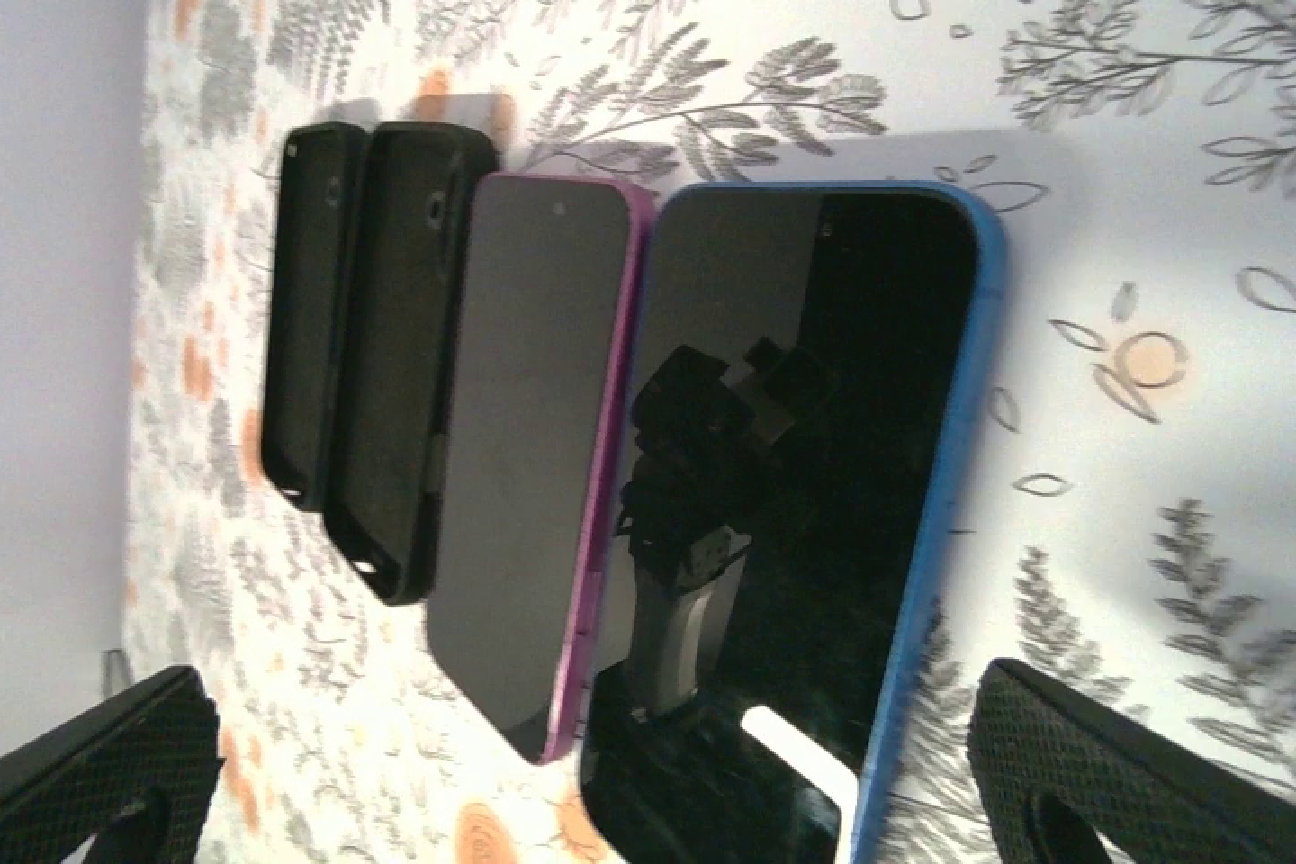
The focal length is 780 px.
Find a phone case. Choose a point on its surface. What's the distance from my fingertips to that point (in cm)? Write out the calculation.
Where the fingertips would meet: at (600, 714), depth: about 9.5 cm
Phone case: at (414, 220), depth: about 25.3 cm
Ahead = object depth - fingertip depth = 25.3 - 9.5 = 15.8 cm
Right of the fingertips: about -5.7 cm
Down from the fingertips: about -10.5 cm
Straight-line distance = sqrt(ahead^2 + right^2 + down^2) = sqrt(15.8^2 + (-5.7)^2 + (-10.5)^2) = 19.8 cm
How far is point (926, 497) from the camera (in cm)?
11.5
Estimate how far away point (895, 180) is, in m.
0.118
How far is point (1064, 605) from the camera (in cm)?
11.0
